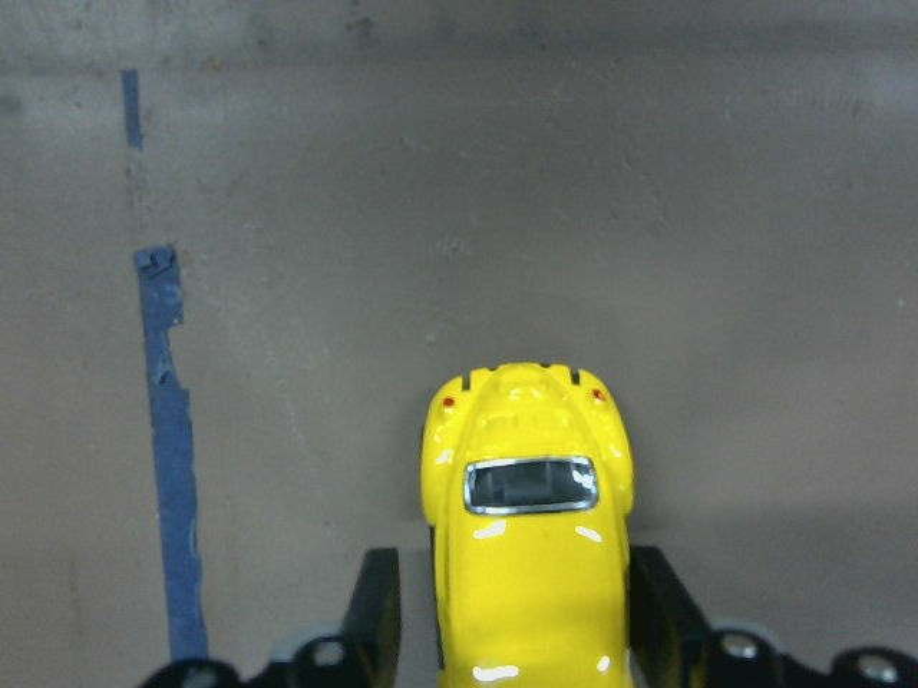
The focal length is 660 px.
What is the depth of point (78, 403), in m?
0.165
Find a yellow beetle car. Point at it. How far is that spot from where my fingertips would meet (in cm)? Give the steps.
Where the fingertips would meet: pixel (512, 588), depth ≈ 16.0 cm
Yellow beetle car: pixel (527, 473), depth ≈ 13.2 cm
Forward = object depth − fingertip depth = 13.2 − 16.0 = -2.8 cm
Right of the fingertips ≈ 0.1 cm
Down from the fingertips ≈ -3.3 cm
Straight-line distance = √(forward² + right² + down²) = √((-2.8)² + 0.1² + (-3.3)²) = 4.3 cm
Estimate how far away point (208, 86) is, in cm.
15.5
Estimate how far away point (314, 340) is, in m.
0.161
